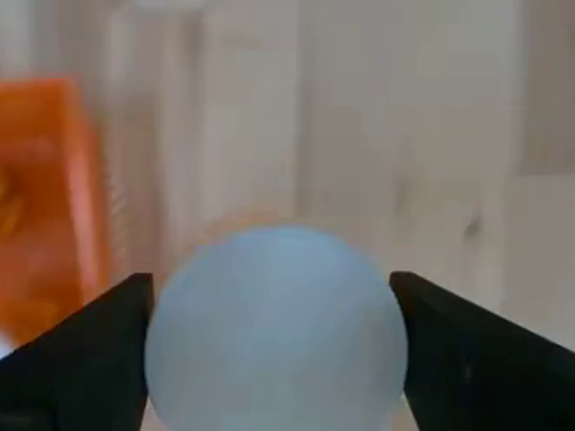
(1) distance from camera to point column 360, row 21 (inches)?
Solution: about 9.8 inches
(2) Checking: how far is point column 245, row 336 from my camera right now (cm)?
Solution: about 9.4 centimeters
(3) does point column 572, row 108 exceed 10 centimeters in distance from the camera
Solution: yep
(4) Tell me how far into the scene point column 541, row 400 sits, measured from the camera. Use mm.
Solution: about 66 millimeters
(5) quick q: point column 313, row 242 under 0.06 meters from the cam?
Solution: nope
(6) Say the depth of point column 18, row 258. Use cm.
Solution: about 25.8 centimeters
